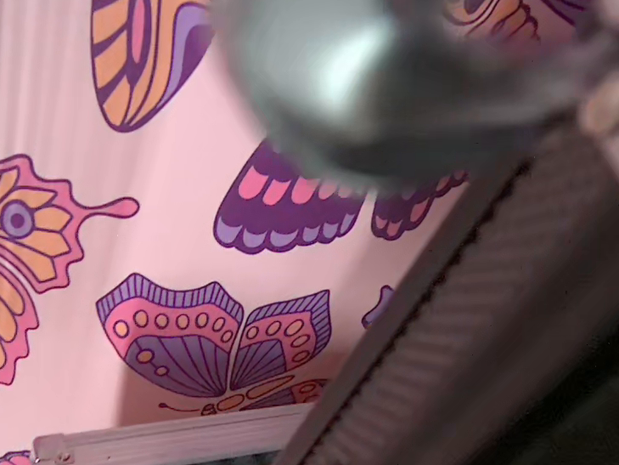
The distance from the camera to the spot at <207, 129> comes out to 12.1 in.
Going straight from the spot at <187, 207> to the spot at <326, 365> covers 7.9 in.
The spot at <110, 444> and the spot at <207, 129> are 6.8 in apart.
